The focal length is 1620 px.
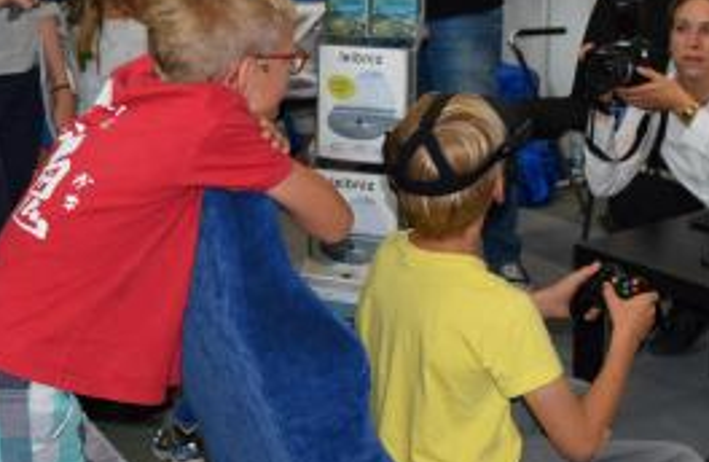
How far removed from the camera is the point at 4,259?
78.7 inches

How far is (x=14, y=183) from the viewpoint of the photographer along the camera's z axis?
328 cm

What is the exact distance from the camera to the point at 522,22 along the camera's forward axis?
6585mm

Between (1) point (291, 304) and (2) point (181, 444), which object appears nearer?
(1) point (291, 304)

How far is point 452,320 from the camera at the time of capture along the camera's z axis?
213 cm

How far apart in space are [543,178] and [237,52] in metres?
3.76

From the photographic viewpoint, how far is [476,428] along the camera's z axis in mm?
2182

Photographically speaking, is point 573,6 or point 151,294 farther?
point 573,6

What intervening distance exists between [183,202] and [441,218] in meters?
0.40

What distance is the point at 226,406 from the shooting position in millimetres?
1872

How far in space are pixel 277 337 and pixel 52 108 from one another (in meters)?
2.01

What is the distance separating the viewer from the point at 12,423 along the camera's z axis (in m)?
2.00

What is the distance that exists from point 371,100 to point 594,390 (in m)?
2.33

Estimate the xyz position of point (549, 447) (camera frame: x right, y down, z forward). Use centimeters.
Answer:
(29, 32, 247)

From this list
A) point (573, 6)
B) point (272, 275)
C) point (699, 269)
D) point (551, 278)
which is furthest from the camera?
point (573, 6)

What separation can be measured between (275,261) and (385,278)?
17.3 inches

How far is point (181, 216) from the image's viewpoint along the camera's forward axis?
1.94 metres

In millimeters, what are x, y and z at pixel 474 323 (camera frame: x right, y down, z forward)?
(153, 119, 2119)

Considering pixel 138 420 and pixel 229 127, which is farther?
pixel 138 420

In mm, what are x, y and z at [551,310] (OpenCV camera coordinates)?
(287, 115, 2413)

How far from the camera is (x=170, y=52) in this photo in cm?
207

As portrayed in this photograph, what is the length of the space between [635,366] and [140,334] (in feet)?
7.77

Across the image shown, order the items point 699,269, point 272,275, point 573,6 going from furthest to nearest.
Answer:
point 573,6
point 699,269
point 272,275
